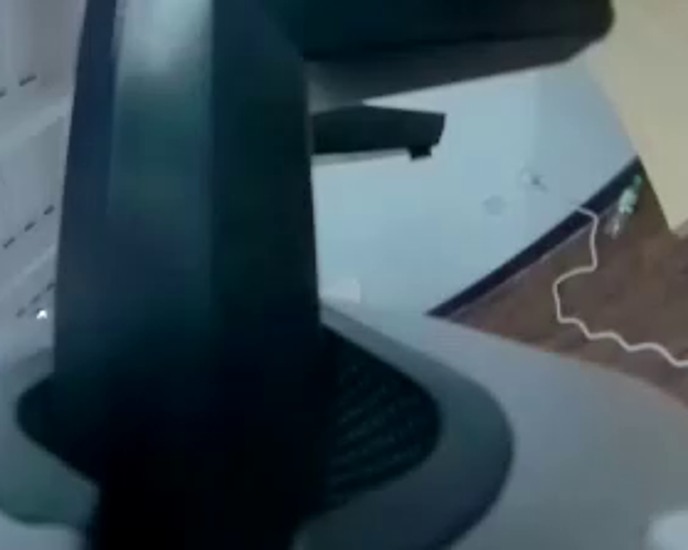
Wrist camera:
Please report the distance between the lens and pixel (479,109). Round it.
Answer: 47 inches.
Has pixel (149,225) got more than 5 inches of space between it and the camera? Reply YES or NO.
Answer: NO.
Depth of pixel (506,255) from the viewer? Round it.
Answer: 66 inches.
